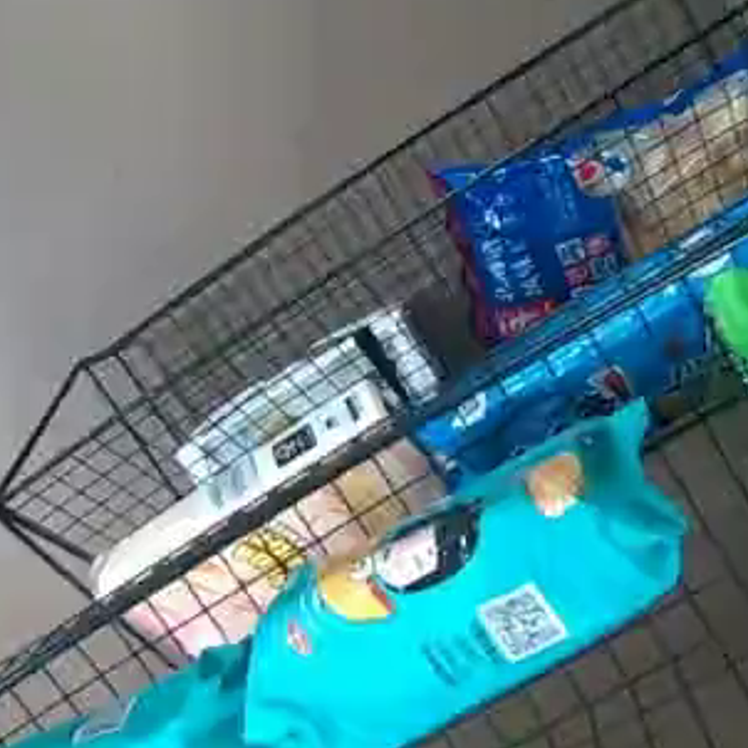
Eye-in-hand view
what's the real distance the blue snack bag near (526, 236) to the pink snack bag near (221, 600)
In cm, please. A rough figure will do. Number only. 25
